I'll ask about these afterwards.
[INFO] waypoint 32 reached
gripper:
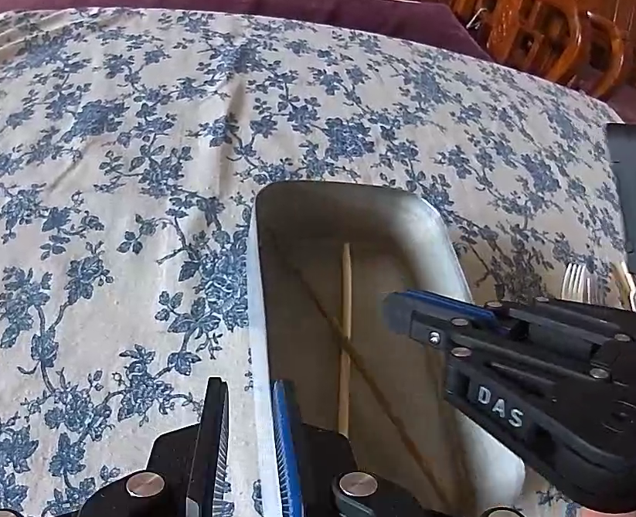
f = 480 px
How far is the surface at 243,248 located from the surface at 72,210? About 12.8 centimetres.
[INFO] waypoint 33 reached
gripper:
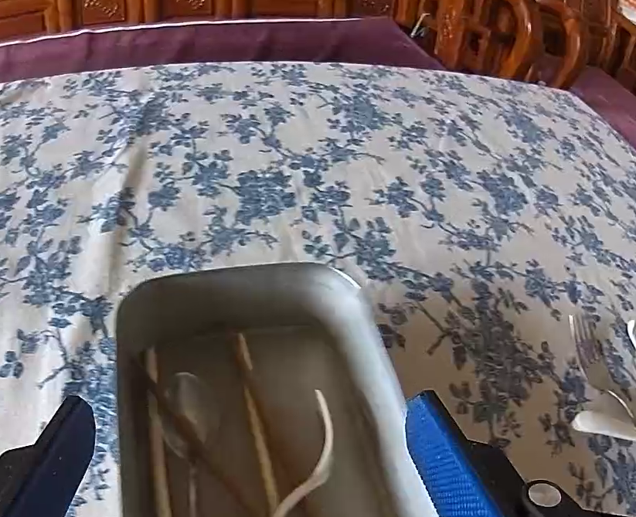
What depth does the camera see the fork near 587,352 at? About 30.3 centimetres.
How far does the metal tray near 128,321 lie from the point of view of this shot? About 21.8 centimetres.
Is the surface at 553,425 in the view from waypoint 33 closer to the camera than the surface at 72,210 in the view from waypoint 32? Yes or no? Yes.
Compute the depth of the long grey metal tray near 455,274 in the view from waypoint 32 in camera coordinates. About 27.9 centimetres.
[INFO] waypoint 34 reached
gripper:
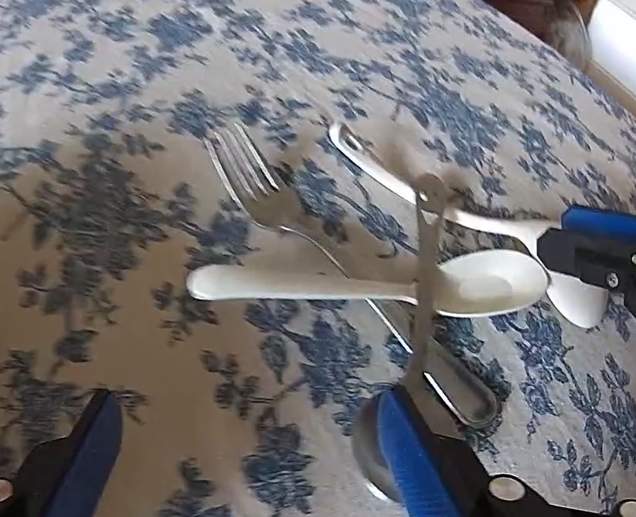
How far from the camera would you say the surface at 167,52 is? About 30.3 centimetres.
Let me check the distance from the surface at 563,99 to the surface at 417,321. About 28.8 centimetres.
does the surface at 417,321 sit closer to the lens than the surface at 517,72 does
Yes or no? Yes.
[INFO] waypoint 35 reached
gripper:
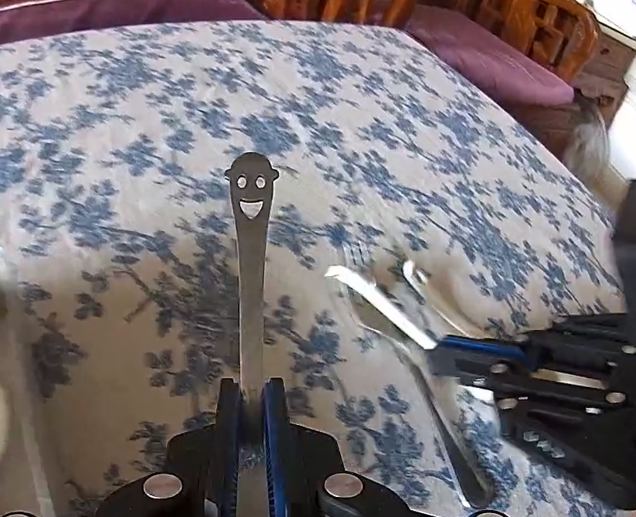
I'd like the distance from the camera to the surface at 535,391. About 19.4 centimetres.
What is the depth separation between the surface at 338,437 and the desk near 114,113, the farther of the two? About 15.0 centimetres.
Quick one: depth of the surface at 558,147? About 123.0 centimetres.
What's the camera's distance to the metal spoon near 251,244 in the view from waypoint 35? About 15.1 centimetres.
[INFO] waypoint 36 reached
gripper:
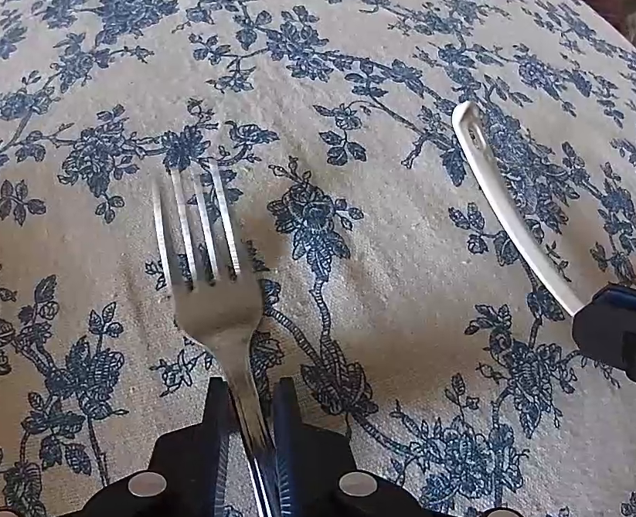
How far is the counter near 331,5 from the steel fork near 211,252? About 17.7 centimetres.
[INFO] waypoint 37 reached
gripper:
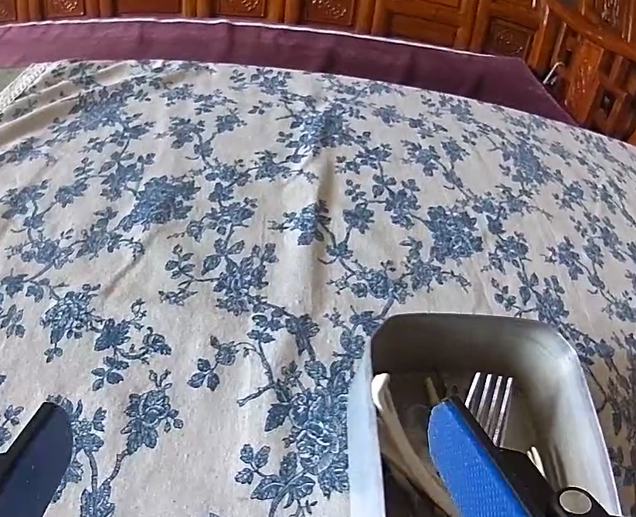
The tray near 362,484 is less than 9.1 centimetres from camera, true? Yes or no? No.
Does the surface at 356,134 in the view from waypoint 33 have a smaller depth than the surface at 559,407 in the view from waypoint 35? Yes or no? No.
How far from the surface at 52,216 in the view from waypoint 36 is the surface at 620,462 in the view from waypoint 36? About 22.0 centimetres.
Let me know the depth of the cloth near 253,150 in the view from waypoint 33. About 42.2 centimetres.
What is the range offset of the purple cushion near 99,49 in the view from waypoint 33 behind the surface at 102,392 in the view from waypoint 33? About 62.7 centimetres.
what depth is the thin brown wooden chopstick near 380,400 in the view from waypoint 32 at About 26.8 centimetres.
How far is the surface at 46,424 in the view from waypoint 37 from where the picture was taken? About 9.1 centimetres.
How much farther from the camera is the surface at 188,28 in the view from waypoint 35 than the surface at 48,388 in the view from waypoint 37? 32.5 centimetres.
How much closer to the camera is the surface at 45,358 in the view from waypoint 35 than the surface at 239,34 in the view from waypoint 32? 32.8 centimetres.
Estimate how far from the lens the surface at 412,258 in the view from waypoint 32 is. About 33.4 centimetres.
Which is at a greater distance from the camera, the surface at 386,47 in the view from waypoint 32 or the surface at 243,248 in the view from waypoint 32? The surface at 386,47 in the view from waypoint 32.
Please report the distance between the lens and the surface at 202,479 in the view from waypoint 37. About 20.7 centimetres.
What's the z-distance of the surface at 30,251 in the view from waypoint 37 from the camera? About 29.0 centimetres.
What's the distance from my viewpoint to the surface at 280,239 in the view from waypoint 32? About 32.3 centimetres.
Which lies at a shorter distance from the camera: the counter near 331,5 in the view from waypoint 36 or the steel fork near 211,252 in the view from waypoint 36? The steel fork.
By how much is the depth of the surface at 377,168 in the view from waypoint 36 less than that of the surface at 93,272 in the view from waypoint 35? 8.4 centimetres.
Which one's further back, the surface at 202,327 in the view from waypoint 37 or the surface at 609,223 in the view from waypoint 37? The surface at 609,223 in the view from waypoint 37.
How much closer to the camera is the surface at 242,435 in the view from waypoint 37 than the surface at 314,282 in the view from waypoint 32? 8.4 centimetres.
